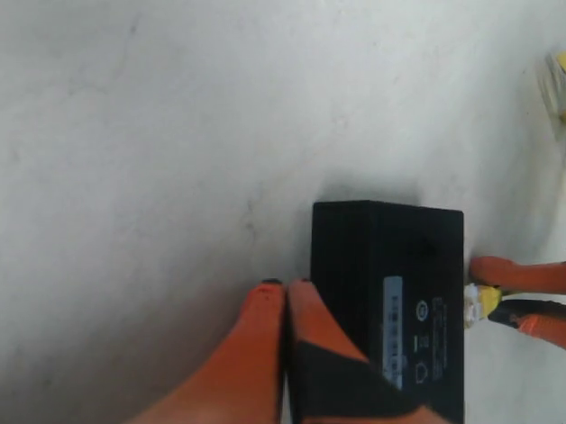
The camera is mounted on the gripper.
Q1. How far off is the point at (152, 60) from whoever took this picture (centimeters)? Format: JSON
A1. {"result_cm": 10.2}

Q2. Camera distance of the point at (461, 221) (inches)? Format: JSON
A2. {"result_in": 5.7}

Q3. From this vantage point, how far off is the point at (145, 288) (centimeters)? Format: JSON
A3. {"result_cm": 10.0}

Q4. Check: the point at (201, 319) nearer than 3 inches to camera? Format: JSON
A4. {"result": false}

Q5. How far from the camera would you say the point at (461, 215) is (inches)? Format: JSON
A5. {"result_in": 5.7}

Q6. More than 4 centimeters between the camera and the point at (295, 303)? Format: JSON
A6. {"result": true}

